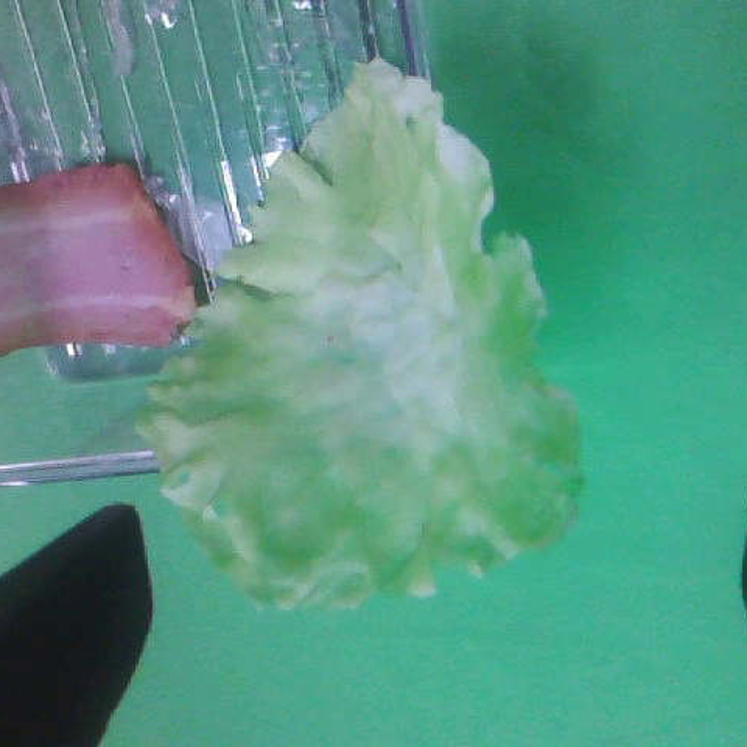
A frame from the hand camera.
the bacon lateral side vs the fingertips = Left.
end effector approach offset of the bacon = 0.103 m.
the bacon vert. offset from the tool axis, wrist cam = 0.019 m up.
